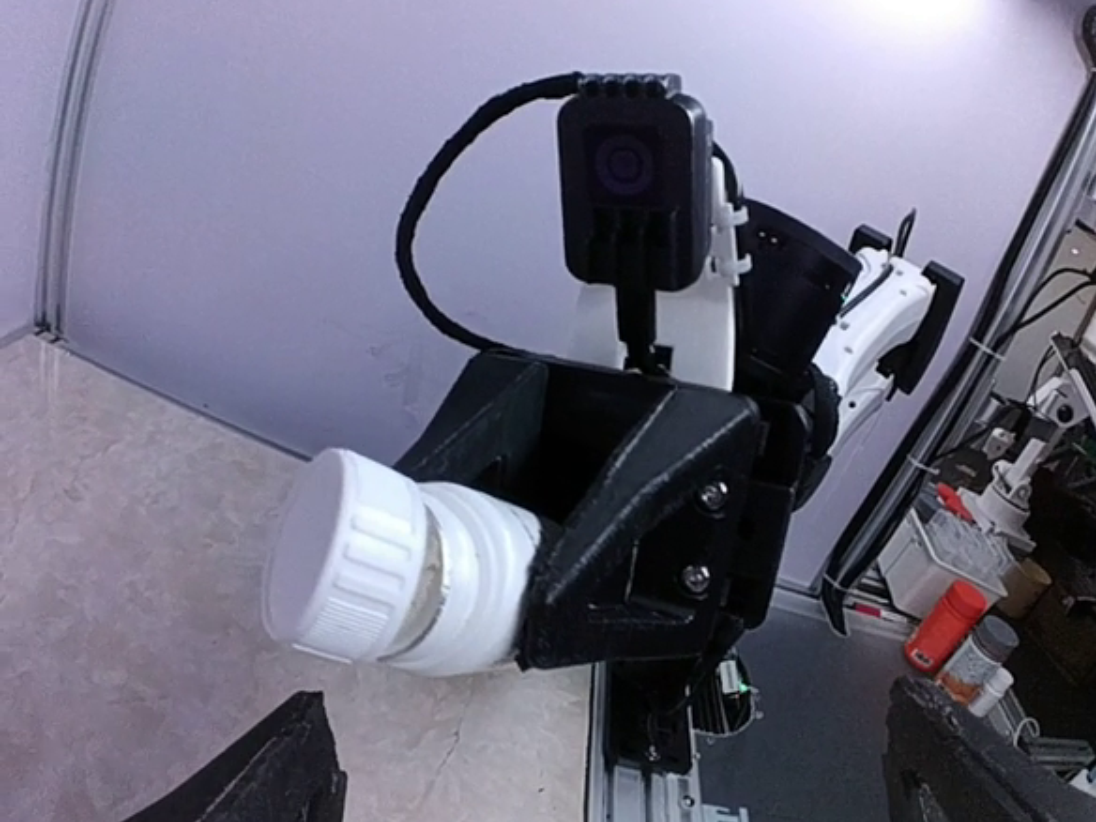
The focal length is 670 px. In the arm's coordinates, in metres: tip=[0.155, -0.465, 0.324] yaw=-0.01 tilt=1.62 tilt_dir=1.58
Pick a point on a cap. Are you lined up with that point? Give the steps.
Cap: pixel (344, 569)
Going straight down, the gripper lands: below the picture
Error right in the picture: about -0.043 m
Error up in the picture: about -0.007 m, after correcting for the viewing angle (in raw pixels, the point is above the landing spot)
Picture right, in the arm's axes = (cos(yaw), sin(yaw)) = (cos(-0.01), sin(-0.01)) = (1.000, -0.010)
Picture up, in the arm's axes = (-sin(yaw), cos(yaw)) = (0.010, 1.000)
Move = error right * picture right + error up * picture up = -0.043 * (1.000, -0.010) + (-0.007) * (0.010, 1.000) = (-0.043, -0.007) m
New position = tip + move = (0.155, -0.465) + (-0.043, -0.007) = (0.112, -0.472) m
Length of the move = sqrt((-0.043)^2 + (-0.007)^2) = 0.044 m
Lined up (within 0.02 m)? 0.044 >= 0.02, so no
